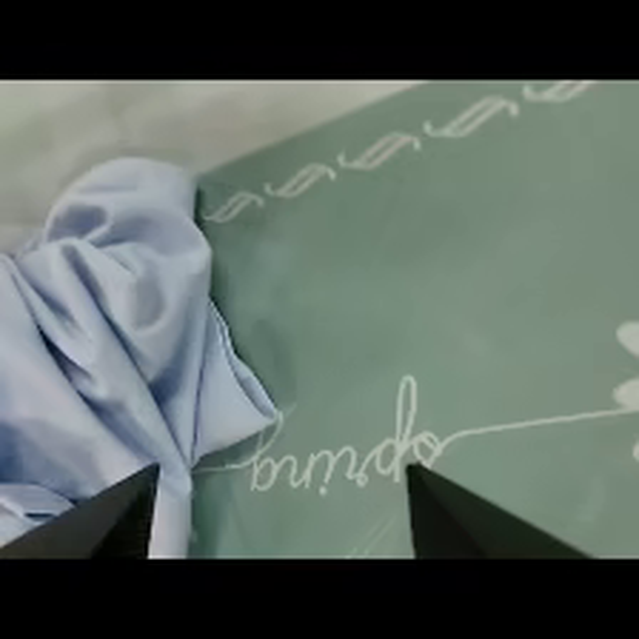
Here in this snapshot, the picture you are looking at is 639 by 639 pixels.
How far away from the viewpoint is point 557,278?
23.2 cm

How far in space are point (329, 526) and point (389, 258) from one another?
0.396 feet

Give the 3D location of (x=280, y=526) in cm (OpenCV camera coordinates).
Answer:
(0.2, 8.0, 30.6)

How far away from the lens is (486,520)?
0.495 ft

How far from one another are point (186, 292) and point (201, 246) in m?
0.022

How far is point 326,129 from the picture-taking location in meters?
0.264

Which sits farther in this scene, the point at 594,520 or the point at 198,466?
the point at 198,466

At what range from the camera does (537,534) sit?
0.143 meters

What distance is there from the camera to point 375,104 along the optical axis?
0.252m

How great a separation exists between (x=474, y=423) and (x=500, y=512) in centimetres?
9.8

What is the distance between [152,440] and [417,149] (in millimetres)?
175

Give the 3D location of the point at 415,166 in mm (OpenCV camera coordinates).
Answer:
(52, -72, 250)

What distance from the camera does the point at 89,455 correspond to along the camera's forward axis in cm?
31.3

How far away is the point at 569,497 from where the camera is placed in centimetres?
23.6

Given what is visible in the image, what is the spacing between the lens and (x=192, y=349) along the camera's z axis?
0.308 meters

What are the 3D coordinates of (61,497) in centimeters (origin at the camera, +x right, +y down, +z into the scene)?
(-10.7, 7.1, 32.3)

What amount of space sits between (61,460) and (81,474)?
0.039ft

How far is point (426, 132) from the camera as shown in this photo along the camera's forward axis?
0.804 feet

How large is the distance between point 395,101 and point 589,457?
0.489 ft
